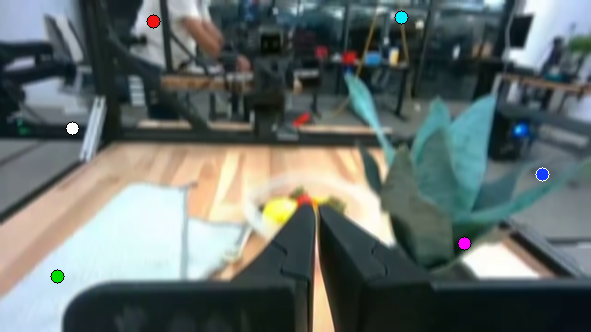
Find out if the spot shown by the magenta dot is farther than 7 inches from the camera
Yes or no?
Yes

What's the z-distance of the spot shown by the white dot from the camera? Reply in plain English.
Looking through the camera, the spot shown by the white dot is about 28.1 inches away.

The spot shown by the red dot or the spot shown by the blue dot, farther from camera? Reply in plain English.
Between the spot shown by the red dot and the spot shown by the blue dot, the object deeper in the scene is the spot shown by the blue dot.

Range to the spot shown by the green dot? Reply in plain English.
The spot shown by the green dot is at a depth of 12.5 inches.

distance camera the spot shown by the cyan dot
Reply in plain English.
The camera sees the spot shown by the cyan dot at a depth of 152.2 inches.

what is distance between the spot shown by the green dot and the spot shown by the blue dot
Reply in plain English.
A straight line from the spot shown by the green dot to the spot shown by the blue dot would be 149.6 inches long.

